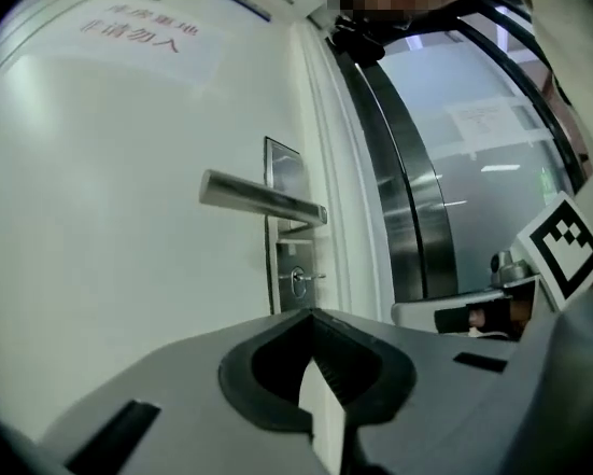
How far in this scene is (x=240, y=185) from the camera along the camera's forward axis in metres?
0.103

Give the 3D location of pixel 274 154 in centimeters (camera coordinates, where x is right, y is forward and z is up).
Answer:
(-3.2, 21.7, 11.9)

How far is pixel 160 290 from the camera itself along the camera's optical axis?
113mm

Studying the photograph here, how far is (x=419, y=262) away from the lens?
40.6cm

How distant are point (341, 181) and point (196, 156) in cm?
22.0

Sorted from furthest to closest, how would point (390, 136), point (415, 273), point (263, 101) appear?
point (390, 136) > point (415, 273) > point (263, 101)

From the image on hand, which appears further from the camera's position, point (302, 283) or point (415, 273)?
point (415, 273)

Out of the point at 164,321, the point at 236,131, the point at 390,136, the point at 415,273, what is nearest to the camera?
the point at 164,321

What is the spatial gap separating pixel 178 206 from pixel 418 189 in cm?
61.1

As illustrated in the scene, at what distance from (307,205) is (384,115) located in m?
0.664

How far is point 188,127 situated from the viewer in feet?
0.456

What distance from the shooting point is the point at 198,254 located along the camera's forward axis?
0.140 metres

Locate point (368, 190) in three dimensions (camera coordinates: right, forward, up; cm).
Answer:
(19.1, 39.8, 12.6)

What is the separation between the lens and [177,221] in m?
0.130

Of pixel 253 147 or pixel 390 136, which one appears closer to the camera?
pixel 253 147

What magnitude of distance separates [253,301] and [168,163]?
166 millimetres

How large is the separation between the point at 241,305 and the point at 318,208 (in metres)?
0.129

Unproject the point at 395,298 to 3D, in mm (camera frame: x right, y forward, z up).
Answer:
(280, 401, -178)

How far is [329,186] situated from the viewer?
250 mm

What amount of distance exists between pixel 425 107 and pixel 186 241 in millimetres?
862

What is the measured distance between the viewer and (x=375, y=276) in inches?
10.46

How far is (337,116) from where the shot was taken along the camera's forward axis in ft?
0.978

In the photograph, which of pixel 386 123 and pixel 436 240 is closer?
pixel 436 240
